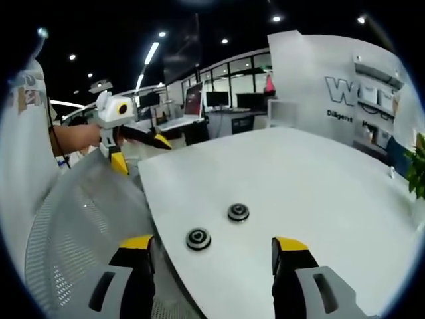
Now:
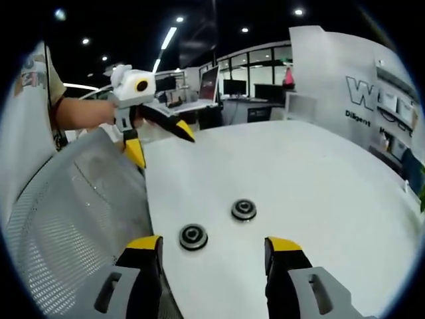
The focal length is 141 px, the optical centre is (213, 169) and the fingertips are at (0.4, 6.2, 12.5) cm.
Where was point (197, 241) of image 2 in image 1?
[202, 241]
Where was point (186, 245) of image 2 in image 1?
[193, 246]
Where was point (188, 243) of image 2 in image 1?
[195, 244]
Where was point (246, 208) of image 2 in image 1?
[240, 210]
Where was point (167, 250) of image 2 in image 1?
[175, 251]
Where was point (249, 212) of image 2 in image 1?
[243, 214]
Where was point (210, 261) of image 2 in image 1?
[215, 259]
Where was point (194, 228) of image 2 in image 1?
[199, 231]
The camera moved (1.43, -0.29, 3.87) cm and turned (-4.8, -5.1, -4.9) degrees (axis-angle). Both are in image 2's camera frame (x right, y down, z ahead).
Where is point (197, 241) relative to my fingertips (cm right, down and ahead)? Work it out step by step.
Match in image 1: (202, 241)
Lens distortion: small
Without the rotation = (202, 241) rotated by (4.8, 5.1, 4.9) degrees = (209, 226)
Parallax in y = 226 - 241 = -15 px
Pixels from centre = 226 - 169 = 57 px
Depth = (focal length * move down - pixels from centre * move ahead) / parallax = (141 * (-0.29) - 57 * 3.87) / (-15) = (-40.89 - 220.59) / (-15) = -261.48 / (-15) = 17.4 cm
Right of the camera ~ -2.3 cm
Down from the camera ~ 9.8 cm
From the fingertips = (right, down, depth) - fingertips = (-2.3, 9.8, 17.4) - (0.4, 6.2, 12.5) = (-2.7, 3.6, 4.9) cm
Between the fingers? no
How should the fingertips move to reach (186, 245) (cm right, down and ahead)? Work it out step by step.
Match in image 1: (193, 246)
Lens distortion: large, but it mostly cancels out here
Without the rotation = (193, 246) rotated by (4.8, 5.1, 4.9) degrees = (201, 229)
Parallax in y = 229 - 245 = -16 px
Pixels from centre = 229 - 169 = 60 px
Depth = (focal length * move down - pixels from centre * move ahead) / parallax = (141 * (-0.29) - 60 * 3.87) / (-16) = (-40.89 - 232.2) / (-16) = -273.09 / (-16) = 17.1 cm
Right of the camera ~ -3.7 cm
Down from the camera ~ 10.5 cm
From the fingertips = (right, down, depth) - fingertips = (-3.7, 10.5, 17.1) - (0.4, 6.2, 12.5) = (-4.1, 4.3, 4.6) cm
Between the fingers? no
